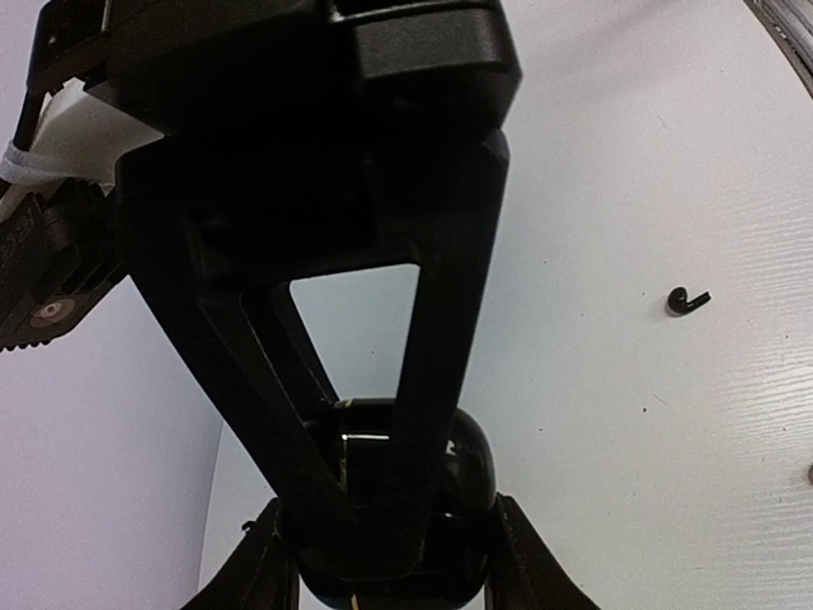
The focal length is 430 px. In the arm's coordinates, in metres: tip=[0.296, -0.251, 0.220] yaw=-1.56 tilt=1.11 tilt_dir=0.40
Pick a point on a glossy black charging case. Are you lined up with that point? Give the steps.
Glossy black charging case: pixel (473, 460)
Where the gripper would land, going straight down: (393, 520)
Offset right in the picture ≈ 0.022 m
Offset up in the picture ≈ 0.013 m
Picture right, in the arm's axes = (cos(yaw), sin(yaw)) = (cos(-1.56), sin(-1.56)) = (0.011, -1.000)
Picture up, in the arm's axes = (-sin(yaw), cos(yaw)) = (1.000, 0.011)
Move = offset right · picture right + offset up · picture up = 0.022 · (0.011, -1.000) + 0.013 · (1.000, 0.011) = (0.013, -0.022) m
New position = tip + move = (0.296, -0.251) + (0.013, -0.022) = (0.309, -0.273) m
Length of the move = √(0.013² + (-0.022)²) = 0.026 m
Lined up (within 0.02 m)? 0.026 ≥ 0.02, so no
